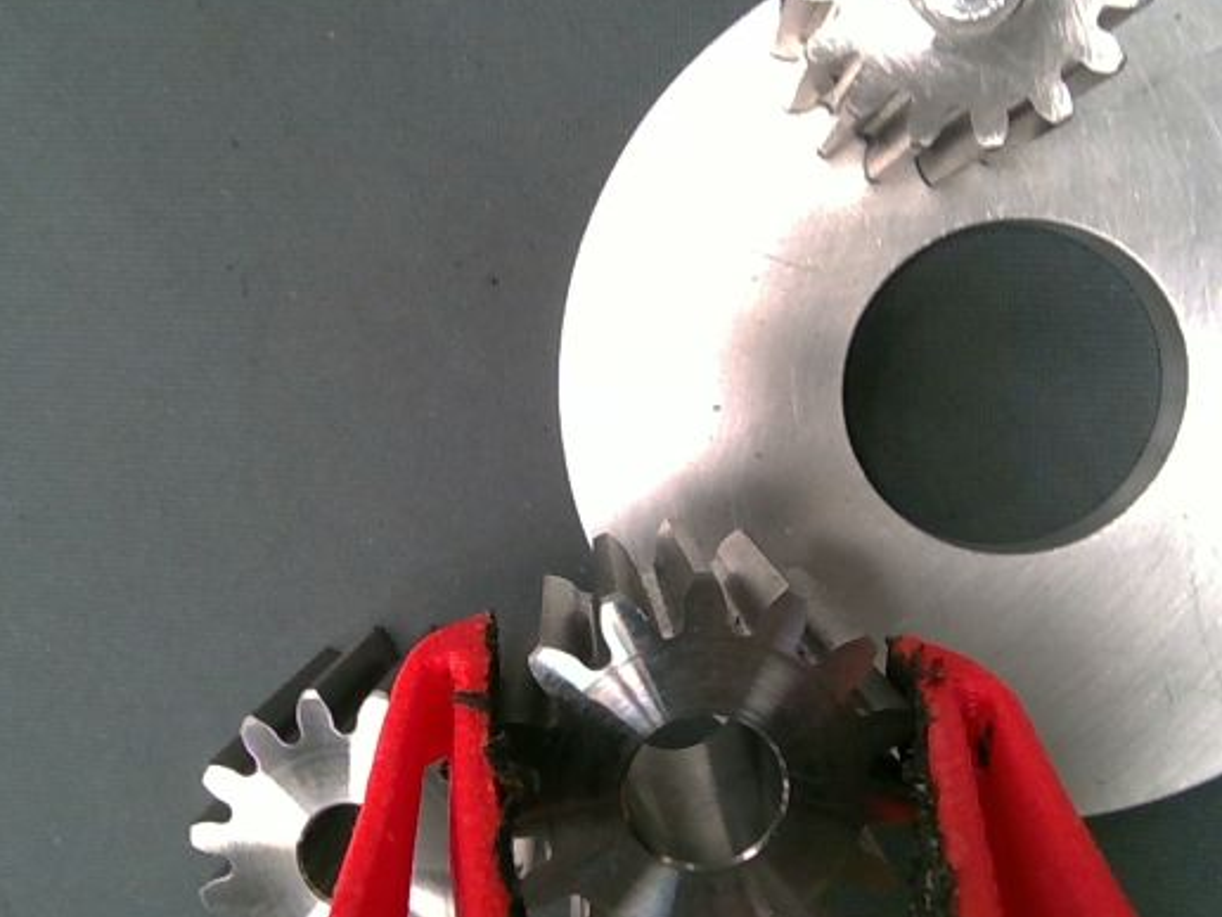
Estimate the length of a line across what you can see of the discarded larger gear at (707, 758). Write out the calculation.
Physical size ≈ 2.8 cm
Edges: (568, 754), (874, 763)
Size in the image = √((874 - 568)² + (763 - 754)²) = 306 px
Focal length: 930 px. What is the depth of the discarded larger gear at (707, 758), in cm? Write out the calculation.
Distance from the camera = focal length · physical size / size in the image = 930 · 2.8 / 306 = 8.5 cm
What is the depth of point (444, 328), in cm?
15.4
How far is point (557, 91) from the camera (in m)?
0.148
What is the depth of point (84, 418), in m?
0.159
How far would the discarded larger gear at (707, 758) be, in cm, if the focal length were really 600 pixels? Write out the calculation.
Distance from the camera = focal length · physical size / size in the image = 600 · 2.8 / 306 = 5.5 cm
